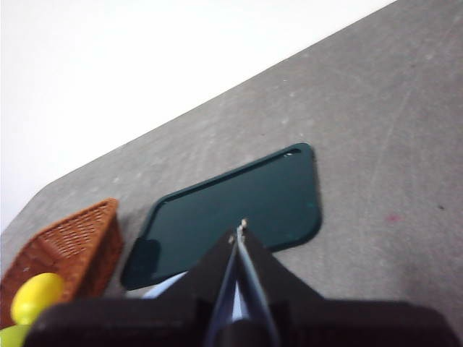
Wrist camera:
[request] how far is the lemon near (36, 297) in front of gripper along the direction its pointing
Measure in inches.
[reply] About 7.8 in
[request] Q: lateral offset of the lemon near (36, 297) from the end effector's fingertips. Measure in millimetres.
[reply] 234 mm left
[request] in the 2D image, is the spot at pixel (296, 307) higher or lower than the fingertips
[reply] Lower
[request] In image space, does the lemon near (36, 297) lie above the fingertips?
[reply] No
